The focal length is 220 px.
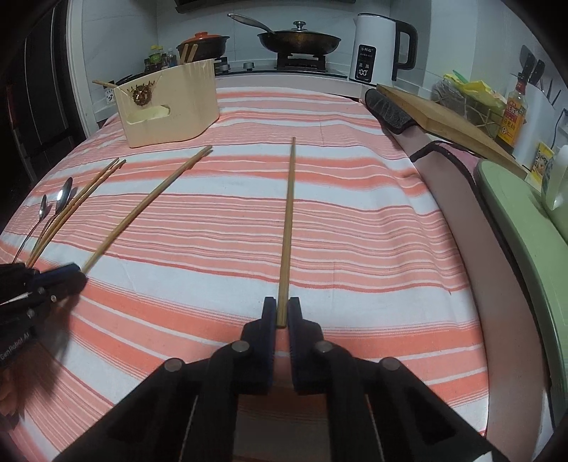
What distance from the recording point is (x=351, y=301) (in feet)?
0.409

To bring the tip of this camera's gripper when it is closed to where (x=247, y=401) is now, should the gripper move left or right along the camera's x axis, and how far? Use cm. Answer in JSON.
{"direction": "left", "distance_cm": 1.8}

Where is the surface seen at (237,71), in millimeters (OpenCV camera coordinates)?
(-146, -590, 555)

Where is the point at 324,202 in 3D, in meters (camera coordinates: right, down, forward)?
(0.038, -0.037, 0.183)

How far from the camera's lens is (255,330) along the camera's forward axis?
3.67 inches

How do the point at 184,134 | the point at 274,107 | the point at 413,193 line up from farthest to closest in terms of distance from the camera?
the point at 274,107, the point at 184,134, the point at 413,193

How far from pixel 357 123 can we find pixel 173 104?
29.8 cm

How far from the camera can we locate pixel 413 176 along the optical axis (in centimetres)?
20.5

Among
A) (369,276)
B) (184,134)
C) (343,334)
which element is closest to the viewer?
(343,334)

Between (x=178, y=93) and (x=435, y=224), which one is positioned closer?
(x=435, y=224)

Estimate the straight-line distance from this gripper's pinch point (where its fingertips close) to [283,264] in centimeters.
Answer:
2.8

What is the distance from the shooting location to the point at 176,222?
171 millimetres

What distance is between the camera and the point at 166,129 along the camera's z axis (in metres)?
0.271

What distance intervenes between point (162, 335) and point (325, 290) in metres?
0.104

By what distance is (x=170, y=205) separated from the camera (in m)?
0.185

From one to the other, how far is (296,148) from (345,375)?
24.5cm

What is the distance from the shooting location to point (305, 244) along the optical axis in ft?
0.505

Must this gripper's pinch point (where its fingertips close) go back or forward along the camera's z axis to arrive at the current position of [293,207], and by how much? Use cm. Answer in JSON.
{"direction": "forward", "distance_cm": 4.9}

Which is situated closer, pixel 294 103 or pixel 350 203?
pixel 350 203

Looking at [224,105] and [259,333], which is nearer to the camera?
[259,333]

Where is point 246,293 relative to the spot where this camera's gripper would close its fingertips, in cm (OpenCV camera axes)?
(-2.2, -0.7, 0.1)

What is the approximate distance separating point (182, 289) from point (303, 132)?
0.863ft

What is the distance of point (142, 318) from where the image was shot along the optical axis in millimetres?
115

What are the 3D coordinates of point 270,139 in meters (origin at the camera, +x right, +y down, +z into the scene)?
(-0.013, -0.141, 0.266)

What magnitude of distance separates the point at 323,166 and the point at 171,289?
0.606 ft

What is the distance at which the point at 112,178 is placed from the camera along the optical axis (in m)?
0.231

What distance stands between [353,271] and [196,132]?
0.999ft
